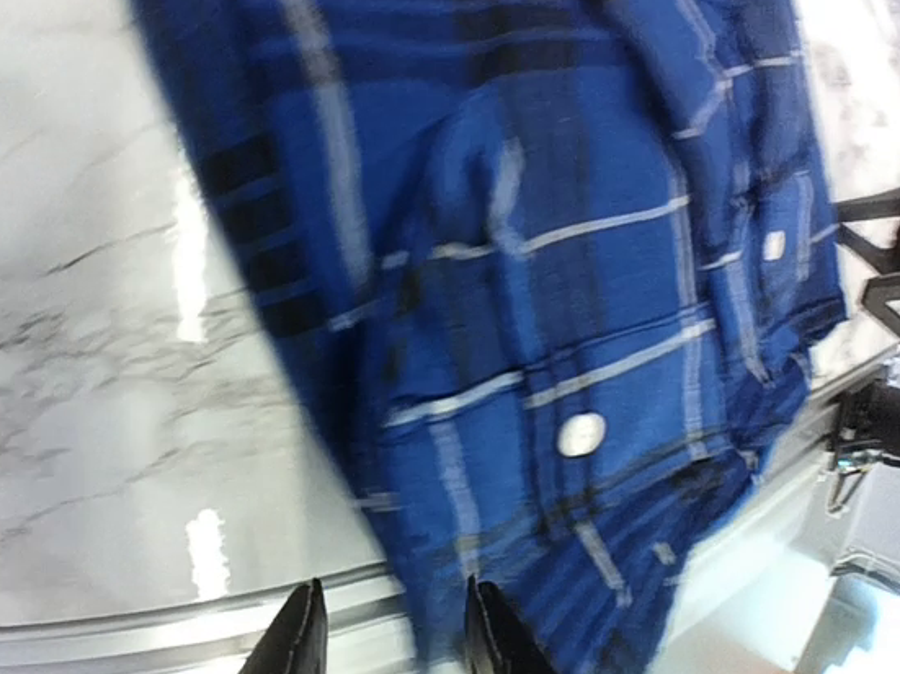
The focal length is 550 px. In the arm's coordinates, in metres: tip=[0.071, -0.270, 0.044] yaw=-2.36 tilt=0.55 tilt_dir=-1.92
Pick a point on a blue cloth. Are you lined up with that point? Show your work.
Blue cloth: pixel (505, 155)
Spot straight below the gripper: (318, 516)
Offset right in the picture ≈ 0.042 m
Offset up in the picture ≈ 0.082 m
Picture right, in the arm's axes = (cos(yaw), sin(yaw)) = (cos(-2.36), sin(-2.36)) = (-0.710, -0.704)
Picture up, in the arm's axes = (-sin(yaw), cos(yaw)) = (0.704, -0.710)
Move = offset right * picture right + offset up * picture up = 0.042 * (-0.710, -0.704) + 0.082 * (0.704, -0.710) = (0.028, -0.088) m
Goal = tip + move = (0.071, -0.270) + (0.028, -0.088) = (0.099, -0.358) m
Length of the move = sqrt(0.028^2 + (-0.088)^2) = 0.092 m
Lined up (within 0.02 m)? 0.092 >= 0.02, so no
